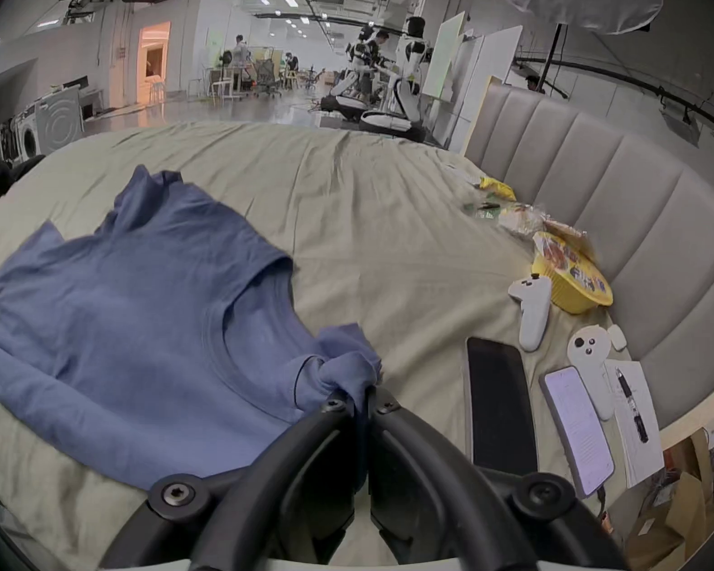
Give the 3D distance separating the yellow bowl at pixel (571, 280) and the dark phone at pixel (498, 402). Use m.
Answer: about 0.242m
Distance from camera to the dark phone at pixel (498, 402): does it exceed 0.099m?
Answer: yes
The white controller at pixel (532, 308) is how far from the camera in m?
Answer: about 0.287m
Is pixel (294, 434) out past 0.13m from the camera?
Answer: no
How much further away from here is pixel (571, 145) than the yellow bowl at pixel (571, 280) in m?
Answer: about 0.114m
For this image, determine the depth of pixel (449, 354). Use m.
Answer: about 0.242m
